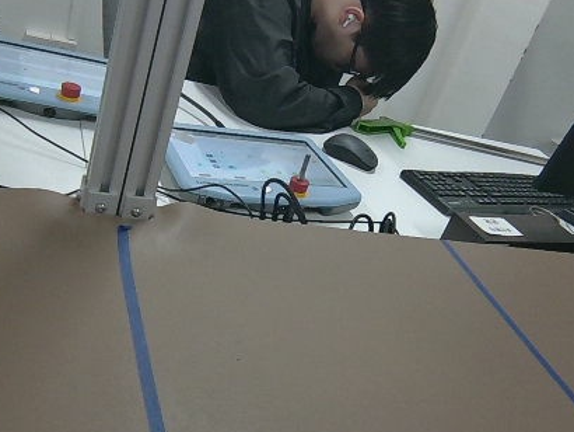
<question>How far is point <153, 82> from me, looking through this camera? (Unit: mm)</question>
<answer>555mm</answer>
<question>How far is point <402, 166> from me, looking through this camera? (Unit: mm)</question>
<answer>1291mm</answer>
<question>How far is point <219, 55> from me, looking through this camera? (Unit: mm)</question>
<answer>1281mm</answer>
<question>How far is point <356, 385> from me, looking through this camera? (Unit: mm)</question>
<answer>520mm</answer>
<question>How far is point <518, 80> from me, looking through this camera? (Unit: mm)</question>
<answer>2333mm</answer>
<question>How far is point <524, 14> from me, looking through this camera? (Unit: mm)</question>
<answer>2245mm</answer>
